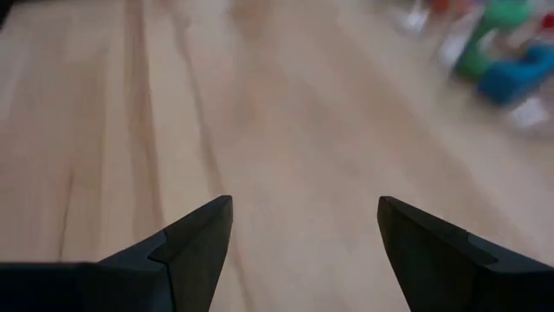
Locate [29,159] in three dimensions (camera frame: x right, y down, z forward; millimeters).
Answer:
(-214, 2, 240)

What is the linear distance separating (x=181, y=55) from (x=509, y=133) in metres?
0.330

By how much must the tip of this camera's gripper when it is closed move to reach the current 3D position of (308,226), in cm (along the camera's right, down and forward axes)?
(1.0, 3.0, 8.8)

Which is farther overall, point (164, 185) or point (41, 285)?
point (164, 185)

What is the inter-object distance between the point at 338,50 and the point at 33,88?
0.329 m

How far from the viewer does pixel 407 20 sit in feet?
1.126

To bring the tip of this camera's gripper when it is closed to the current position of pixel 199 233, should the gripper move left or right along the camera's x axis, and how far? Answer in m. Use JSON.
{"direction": "left", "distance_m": 0.031}

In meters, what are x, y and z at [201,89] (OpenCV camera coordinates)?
(-0.078, -0.068, 0.284)

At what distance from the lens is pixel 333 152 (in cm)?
23.3

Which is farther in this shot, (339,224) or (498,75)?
(498,75)

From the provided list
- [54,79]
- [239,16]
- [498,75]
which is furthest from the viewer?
[239,16]

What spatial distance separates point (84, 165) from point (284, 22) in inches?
10.55

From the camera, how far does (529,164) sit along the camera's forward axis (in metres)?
0.219

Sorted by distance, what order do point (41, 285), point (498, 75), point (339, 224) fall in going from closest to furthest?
1. point (41, 285)
2. point (339, 224)
3. point (498, 75)

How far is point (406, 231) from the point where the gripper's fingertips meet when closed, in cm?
3.7

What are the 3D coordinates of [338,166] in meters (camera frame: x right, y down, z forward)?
(0.048, 0.008, 0.225)

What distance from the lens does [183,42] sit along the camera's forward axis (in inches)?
13.10

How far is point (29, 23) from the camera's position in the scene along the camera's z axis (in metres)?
0.369

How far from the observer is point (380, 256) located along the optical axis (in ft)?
0.601

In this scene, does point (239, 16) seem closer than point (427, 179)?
No

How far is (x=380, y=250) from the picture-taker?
18.6cm

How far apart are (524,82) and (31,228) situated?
403 mm

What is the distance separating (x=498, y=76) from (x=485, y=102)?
0.081 feet

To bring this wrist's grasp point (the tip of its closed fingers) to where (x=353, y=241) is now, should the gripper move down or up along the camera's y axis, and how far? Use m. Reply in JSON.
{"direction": "down", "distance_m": 0.038}

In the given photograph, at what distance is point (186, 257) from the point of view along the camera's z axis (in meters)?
0.067

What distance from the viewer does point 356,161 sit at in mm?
227

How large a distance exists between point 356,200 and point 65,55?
36.1 cm
